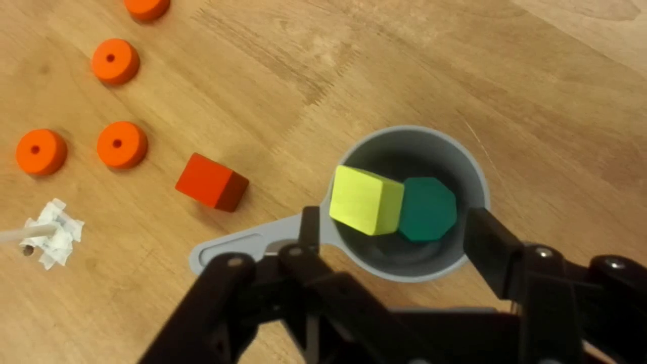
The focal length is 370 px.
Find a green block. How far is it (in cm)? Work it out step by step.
Location: (429, 208)
Opposite edges: (428, 177), (428, 241)
Size in pixels = 241 - 177 = 64 px
True size ≈ 3.8 cm
Depth = focal length · true size / size in pixels = 370 · 3.8 / 64 = 22.0 cm
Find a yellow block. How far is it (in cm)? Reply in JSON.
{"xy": [364, 201], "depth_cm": 19.0}
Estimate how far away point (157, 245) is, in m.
0.28
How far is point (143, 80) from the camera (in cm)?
30.4
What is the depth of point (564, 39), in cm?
26.5
